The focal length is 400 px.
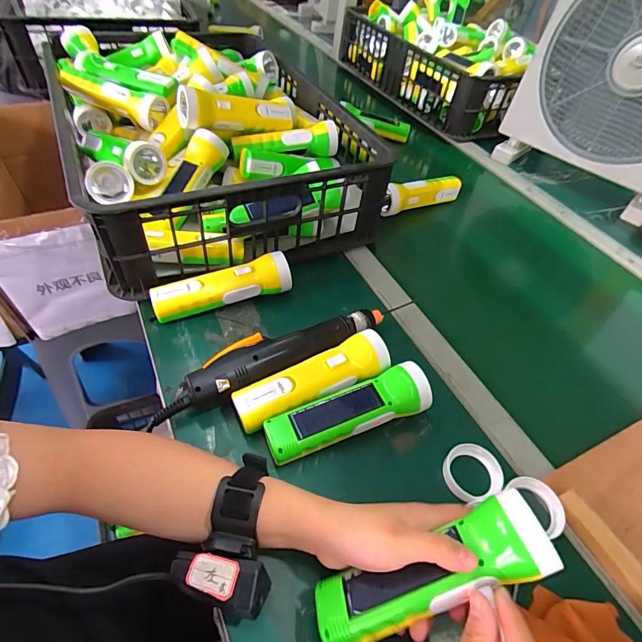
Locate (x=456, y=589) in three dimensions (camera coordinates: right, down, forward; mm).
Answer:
(89, 175, 258)

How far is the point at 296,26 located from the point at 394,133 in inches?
34.76

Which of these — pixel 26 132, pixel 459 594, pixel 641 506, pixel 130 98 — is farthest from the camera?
pixel 26 132

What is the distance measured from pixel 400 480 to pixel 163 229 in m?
0.42

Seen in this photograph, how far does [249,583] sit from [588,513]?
1.004ft

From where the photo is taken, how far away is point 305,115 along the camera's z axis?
0.69 m

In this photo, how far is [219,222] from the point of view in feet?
1.80

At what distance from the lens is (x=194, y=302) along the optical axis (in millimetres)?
472

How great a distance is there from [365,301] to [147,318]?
0.28 metres

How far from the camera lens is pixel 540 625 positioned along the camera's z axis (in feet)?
1.01

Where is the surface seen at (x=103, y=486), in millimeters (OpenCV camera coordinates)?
(-167, 128, 305)

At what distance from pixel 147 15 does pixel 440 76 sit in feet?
2.23

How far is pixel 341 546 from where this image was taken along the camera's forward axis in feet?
0.92

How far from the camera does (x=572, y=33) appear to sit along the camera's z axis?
2.502 ft

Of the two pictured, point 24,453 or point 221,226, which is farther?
point 221,226

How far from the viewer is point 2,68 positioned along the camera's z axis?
1323 mm

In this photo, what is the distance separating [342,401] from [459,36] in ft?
3.57

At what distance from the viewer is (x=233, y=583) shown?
0.28m

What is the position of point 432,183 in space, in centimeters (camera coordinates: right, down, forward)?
(20.0, -24.8, 71.4)

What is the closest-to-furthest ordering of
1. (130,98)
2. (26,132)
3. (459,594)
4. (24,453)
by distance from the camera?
(459,594), (24,453), (130,98), (26,132)

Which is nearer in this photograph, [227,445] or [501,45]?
[227,445]

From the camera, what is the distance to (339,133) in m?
0.66

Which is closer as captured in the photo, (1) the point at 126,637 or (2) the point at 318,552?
(2) the point at 318,552
